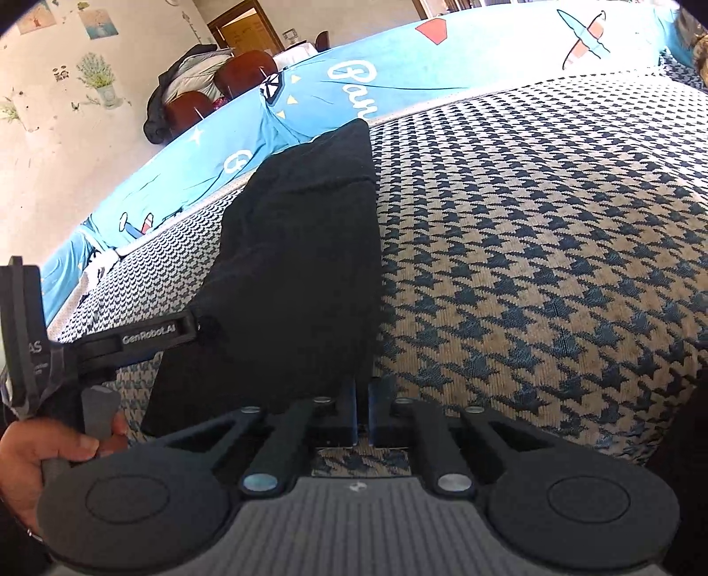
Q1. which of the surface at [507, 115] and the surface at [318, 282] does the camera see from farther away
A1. The surface at [507, 115] sits farther back.

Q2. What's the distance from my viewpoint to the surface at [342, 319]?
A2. Its depth is about 20.4 centimetres.

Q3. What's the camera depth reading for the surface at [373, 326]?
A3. I'd say 19.2 centimetres.

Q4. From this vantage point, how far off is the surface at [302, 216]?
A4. Approximately 32.6 centimetres.

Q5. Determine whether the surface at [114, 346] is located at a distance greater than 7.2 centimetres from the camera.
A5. Yes.

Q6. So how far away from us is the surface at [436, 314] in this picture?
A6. Close to 18.4 centimetres.

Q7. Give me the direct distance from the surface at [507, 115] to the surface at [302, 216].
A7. Around 30.1 centimetres.

